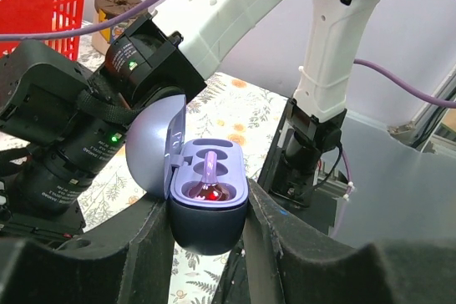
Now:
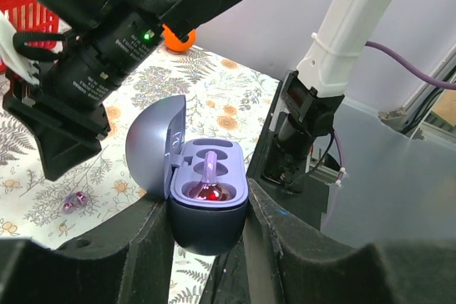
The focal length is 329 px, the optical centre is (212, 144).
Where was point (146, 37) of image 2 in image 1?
moved
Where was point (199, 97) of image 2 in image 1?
[209, 116]
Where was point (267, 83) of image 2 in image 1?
[276, 101]
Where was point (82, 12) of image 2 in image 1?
moved
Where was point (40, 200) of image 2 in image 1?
hidden
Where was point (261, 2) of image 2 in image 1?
[268, 24]
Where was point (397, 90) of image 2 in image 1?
[406, 104]
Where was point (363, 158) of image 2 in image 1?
[372, 172]
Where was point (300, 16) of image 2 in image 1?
[306, 36]
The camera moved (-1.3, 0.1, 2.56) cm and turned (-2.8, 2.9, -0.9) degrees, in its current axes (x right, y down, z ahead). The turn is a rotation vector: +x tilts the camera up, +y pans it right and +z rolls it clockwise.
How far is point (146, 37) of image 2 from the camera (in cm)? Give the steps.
Same point in image 1: it moved, so can't triangulate
Depth by eye ≈ 28.8 cm
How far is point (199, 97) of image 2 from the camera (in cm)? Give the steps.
Same point in image 1: (209, 116)
Lens distortion: small
With the camera's turn undone = (209, 116) rotated by (2.8, -2.9, 0.9) degrees = (193, 99)
Shift in x = 193 - 199 = -6 px, too small to triangulate
Depth by eye ≈ 63.7 cm
